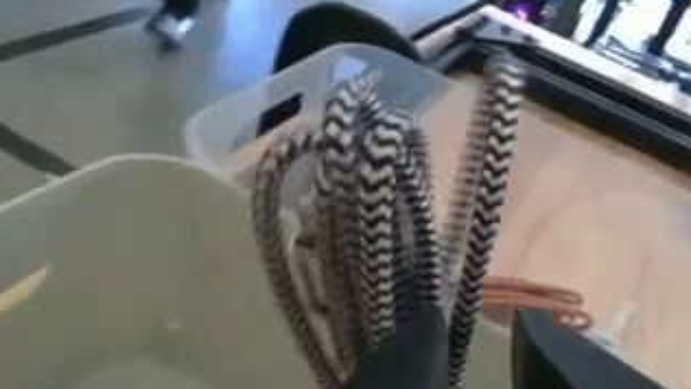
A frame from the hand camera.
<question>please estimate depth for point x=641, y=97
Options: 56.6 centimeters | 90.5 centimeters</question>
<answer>56.6 centimeters</answer>
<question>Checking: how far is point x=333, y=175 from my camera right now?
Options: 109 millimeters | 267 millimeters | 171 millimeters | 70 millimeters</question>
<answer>109 millimeters</answer>
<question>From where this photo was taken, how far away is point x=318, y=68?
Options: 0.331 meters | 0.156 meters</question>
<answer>0.331 meters</answer>
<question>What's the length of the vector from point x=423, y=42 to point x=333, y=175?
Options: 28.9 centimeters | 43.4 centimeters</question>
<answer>43.4 centimeters</answer>
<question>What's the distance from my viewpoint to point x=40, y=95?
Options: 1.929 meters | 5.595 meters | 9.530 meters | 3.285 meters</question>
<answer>1.929 meters</answer>
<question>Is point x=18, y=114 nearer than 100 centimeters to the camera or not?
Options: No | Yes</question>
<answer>No</answer>
